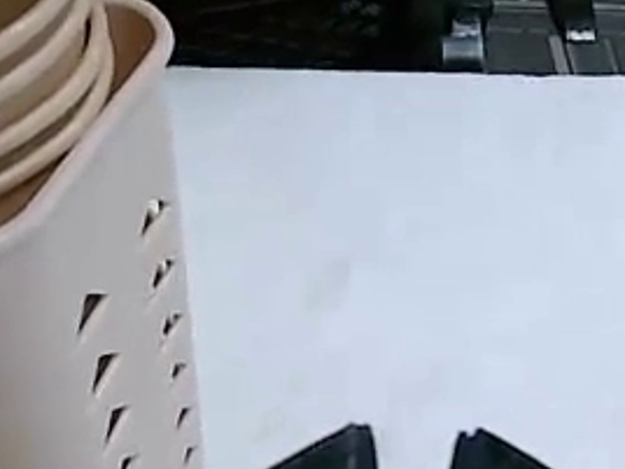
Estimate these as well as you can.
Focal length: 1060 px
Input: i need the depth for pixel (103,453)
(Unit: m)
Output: 0.206 metres
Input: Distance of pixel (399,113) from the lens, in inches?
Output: 16.5 inches
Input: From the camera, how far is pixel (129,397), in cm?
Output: 21.1 centimetres
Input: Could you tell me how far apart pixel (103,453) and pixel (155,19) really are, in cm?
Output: 8.2 centimetres
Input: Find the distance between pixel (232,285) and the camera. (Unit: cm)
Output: 35.5 centimetres
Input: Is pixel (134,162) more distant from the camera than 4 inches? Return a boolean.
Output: True
